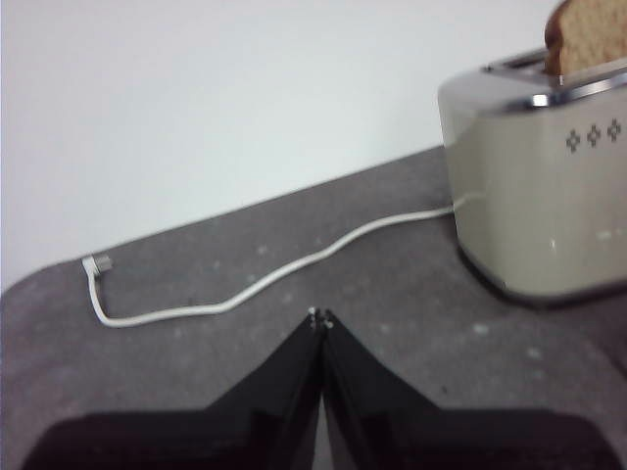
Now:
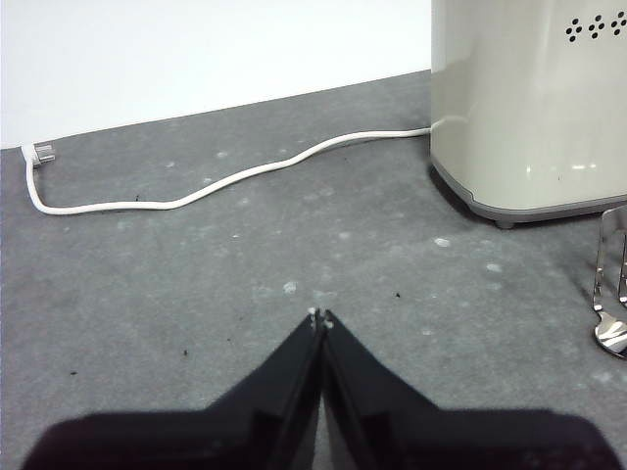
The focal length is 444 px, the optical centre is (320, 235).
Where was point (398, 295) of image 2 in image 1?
[444, 390]
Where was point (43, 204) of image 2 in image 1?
[106, 316]
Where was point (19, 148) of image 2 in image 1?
[79, 260]
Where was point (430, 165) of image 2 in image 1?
[459, 248]
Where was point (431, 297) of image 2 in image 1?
[477, 390]
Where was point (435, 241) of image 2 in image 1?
[474, 328]
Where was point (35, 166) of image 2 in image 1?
[96, 277]
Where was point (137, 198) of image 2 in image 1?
[190, 302]
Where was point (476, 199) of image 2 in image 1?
[507, 283]
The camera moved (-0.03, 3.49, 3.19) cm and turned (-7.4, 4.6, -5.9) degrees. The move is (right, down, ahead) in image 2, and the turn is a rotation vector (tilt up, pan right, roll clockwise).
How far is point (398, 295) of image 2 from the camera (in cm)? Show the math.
In image 1: (444, 390)
Lens distortion: small
With the camera's turn undone = (444, 390) rotated by (7.4, -4.6, 5.9) degrees = (390, 335)
Parallax in y = 335 - 295 = 40 px
Pixels from centre = 335 - 235 = 100 px
Depth = (focal length * move down - pixels from centre * move ahead) / parallax = (444 * 3.49 - 100 * 3.19) / 40 = (1549.56 - 319) / 40 = 1230.56 / 40 = 30.8 cm
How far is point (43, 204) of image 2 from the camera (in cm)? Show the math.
In image 1: (106, 316)
Lens distortion: small
With the camera's turn undone = (106, 316) rotated by (7.4, -4.6, 5.9) degrees = (59, 235)
Parallax in y = 235 - 204 = 31 px
Pixels from centre = 235 - 235 = 0 px
Depth = (focal length * move down - pixels from centre * move ahead) / parallax = (444 * 3.49 - 0 * 3.19) / 31 = (1549.56 - 0) / 31 = 1549.56 / 31 = 50.0 cm
